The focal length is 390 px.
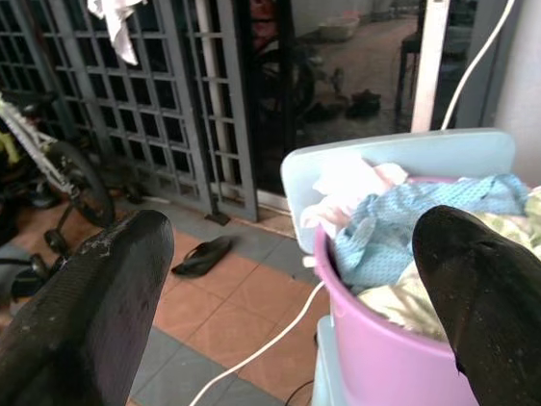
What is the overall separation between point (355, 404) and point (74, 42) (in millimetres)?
1564

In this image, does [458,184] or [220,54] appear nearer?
[458,184]

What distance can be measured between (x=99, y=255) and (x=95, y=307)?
0.46 inches

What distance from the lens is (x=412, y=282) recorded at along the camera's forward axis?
16.64 inches

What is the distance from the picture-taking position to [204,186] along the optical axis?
1.500 metres

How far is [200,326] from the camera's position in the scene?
1.134 meters

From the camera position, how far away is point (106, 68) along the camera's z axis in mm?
1481

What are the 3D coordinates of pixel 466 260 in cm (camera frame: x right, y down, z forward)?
(4.0, 1.2, 7.9)

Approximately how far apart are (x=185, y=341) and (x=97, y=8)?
3.547 ft

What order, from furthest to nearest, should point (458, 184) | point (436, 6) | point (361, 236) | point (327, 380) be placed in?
point (436, 6)
point (327, 380)
point (458, 184)
point (361, 236)

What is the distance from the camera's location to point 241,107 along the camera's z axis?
1249mm

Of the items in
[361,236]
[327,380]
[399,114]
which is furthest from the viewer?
[399,114]

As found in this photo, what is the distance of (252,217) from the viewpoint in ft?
4.881

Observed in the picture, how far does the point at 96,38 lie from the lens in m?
1.427

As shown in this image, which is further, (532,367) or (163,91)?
(163,91)

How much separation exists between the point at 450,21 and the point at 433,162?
520 mm

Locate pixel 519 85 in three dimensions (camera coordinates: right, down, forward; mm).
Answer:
(554, -262, 868)

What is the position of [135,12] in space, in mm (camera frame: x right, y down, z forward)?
(-434, -611, 1267)

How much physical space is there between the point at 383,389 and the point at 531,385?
0.462 m

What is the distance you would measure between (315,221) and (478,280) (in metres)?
0.460

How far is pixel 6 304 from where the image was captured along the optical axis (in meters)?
1.241

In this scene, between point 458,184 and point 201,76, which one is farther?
point 201,76

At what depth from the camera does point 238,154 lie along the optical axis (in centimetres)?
135.7
